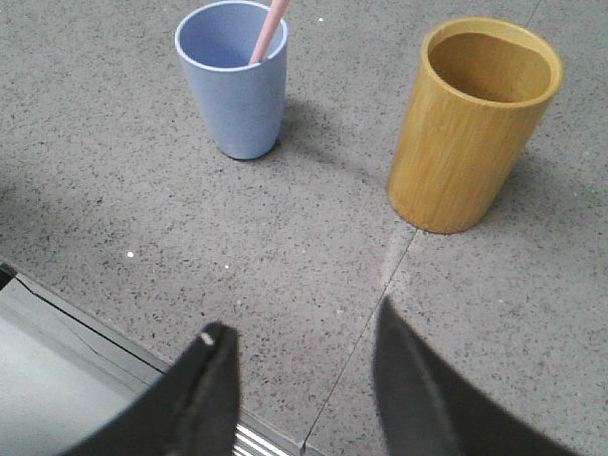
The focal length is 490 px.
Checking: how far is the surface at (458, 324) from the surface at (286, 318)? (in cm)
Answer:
roughly 11.7 cm
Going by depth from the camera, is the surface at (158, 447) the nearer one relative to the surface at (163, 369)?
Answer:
yes
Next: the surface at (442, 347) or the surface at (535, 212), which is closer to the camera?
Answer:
the surface at (442, 347)
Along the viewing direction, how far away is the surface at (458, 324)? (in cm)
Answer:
roughly 34.1 cm
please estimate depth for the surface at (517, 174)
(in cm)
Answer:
roughly 41.3 cm
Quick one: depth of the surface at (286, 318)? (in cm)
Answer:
roughly 34.3 cm
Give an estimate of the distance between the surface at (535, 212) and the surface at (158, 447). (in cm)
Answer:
roughly 38.4 cm
